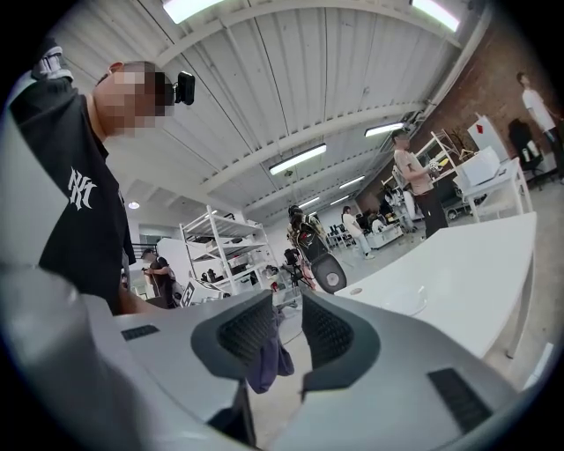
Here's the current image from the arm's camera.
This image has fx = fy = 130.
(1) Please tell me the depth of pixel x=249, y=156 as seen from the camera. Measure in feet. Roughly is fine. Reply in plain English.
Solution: 7 feet or so.
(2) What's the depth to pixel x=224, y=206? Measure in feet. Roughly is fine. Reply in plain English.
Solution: About 10 feet from the camera.
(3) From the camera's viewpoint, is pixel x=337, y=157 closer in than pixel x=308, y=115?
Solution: no
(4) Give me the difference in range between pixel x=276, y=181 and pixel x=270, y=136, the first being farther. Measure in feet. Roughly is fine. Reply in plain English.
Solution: Pixel x=276, y=181 is 5 feet farther back.
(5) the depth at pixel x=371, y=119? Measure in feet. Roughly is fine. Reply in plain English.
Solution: The camera is 7 feet from pixel x=371, y=119.
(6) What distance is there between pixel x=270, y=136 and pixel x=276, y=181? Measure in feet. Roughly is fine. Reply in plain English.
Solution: Just about 5 feet.
